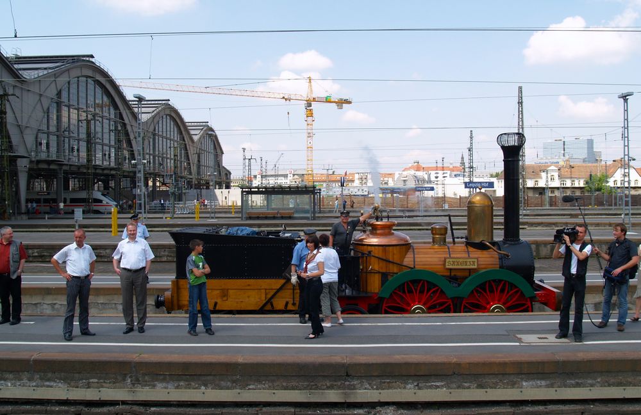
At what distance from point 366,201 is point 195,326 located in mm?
58383

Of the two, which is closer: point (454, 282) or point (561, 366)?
point (561, 366)

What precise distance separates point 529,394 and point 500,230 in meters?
23.2

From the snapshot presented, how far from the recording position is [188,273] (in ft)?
25.7

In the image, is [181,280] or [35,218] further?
[35,218]

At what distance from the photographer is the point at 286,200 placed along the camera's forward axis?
37531 millimetres

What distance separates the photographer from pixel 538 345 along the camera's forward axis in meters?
7.07

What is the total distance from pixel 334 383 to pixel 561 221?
30.5m

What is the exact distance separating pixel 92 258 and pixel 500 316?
689cm

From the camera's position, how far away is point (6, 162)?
4181cm

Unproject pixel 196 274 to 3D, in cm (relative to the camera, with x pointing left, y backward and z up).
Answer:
(189, -774, -102)

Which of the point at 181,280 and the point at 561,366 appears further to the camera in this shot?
the point at 181,280

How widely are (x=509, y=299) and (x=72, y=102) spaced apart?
59427 millimetres

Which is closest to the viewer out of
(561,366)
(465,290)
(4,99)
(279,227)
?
(561,366)

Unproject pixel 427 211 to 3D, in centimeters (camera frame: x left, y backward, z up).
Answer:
(-1117, -5269, -37)

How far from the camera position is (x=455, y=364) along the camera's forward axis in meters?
6.24

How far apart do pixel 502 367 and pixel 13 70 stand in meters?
53.1

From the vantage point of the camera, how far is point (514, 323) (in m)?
8.34

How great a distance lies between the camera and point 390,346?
7160 millimetres

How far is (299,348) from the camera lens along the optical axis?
705 centimetres

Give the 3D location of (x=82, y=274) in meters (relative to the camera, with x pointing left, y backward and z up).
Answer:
(3.66, -7.79, -1.03)

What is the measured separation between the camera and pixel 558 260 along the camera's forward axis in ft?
62.8

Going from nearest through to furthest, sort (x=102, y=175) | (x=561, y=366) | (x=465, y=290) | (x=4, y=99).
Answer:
(x=561, y=366)
(x=465, y=290)
(x=4, y=99)
(x=102, y=175)
